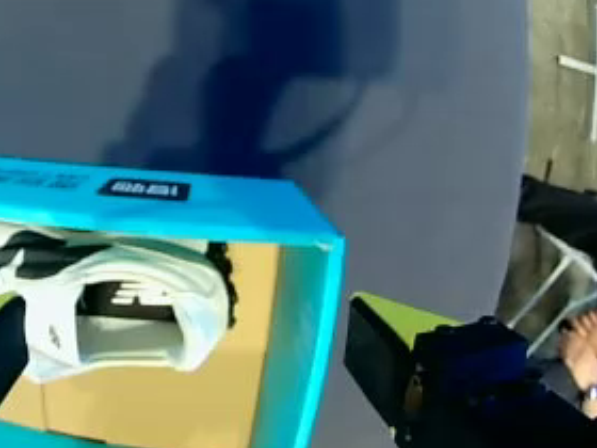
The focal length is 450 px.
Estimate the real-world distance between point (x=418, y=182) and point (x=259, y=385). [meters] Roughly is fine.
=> About 0.23 meters
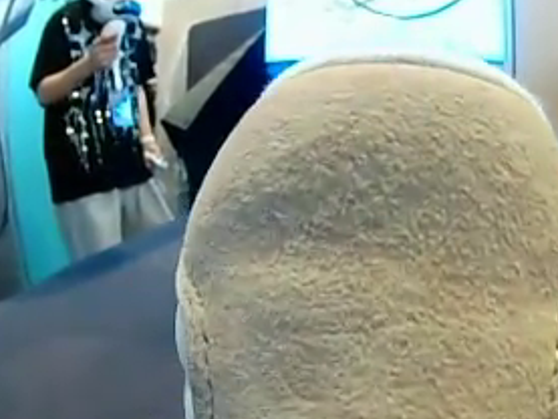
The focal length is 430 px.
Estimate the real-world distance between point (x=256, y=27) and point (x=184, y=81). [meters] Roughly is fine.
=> About 0.62 meters
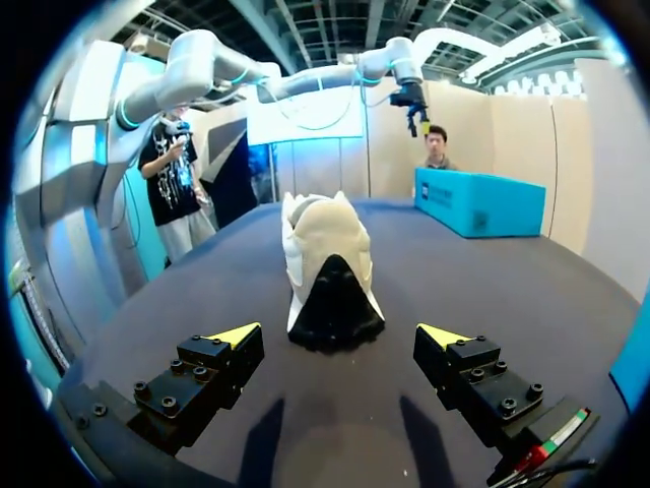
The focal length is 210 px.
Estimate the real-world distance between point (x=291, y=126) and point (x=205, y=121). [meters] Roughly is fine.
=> About 1.54 meters
